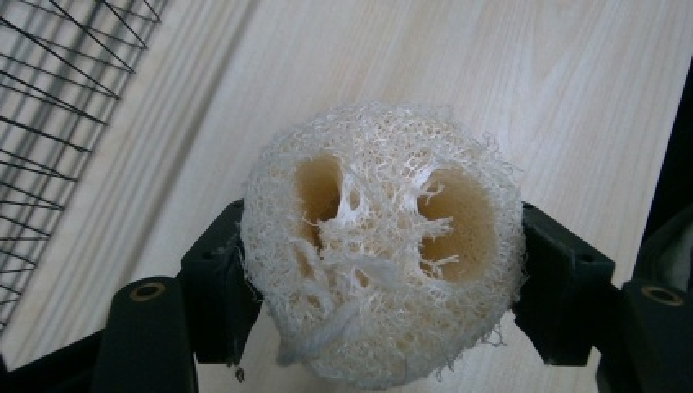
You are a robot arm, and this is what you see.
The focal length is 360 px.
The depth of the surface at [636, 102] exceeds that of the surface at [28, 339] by 1.0 inches.
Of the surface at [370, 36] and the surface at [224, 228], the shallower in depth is the surface at [224, 228].
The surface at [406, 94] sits 6.5 inches from the camera.
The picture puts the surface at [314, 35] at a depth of 6.6 inches.
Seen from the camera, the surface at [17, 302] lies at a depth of 5.8 inches.
